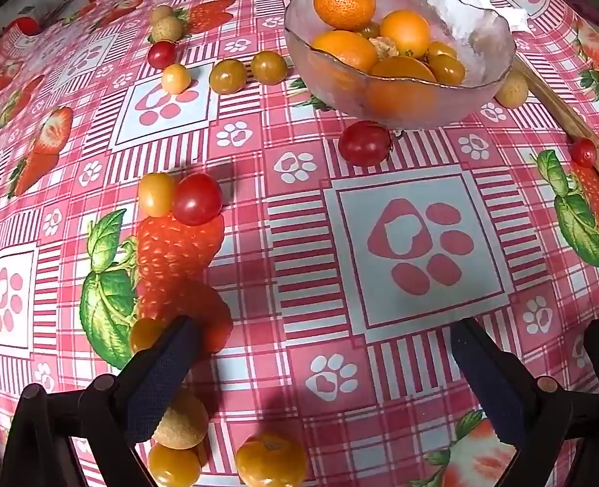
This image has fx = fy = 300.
In this picture, how far from the camera is the point at (170, 403)? I need it in centimetres. Answer in a sentence. Looking through the camera, the point at (170, 403) is about 8.7 cm away.
How far does the point at (335, 45) lie from the point of view of this shot? I need it in centimetres. Answer in a sentence. In camera coordinates, the point at (335, 45) has a depth of 12.3 cm.
Say the depth of the point at (528, 23). I need it in centimetres. Answer in a sentence. From where the picture was taken, the point at (528, 23) is about 17.9 cm away.
Where along the depth axis is the point at (185, 371), counting from the camera? I need it in centimetres. Answer in a sentence. In camera coordinates, the point at (185, 371) has a depth of 9.7 cm.
How far does the point at (91, 71) lie from the point of view of this shot? I need it in centimetres. Answer in a sentence. From the lens, the point at (91, 71) is about 19.6 cm away.
the point at (92, 101) further than 30 cm from cam
(Y/N) N
depth of the point at (429, 101)
I need it in centimetres. Answer in a sentence. From where the picture was taken, the point at (429, 101) is about 10.4 cm away.
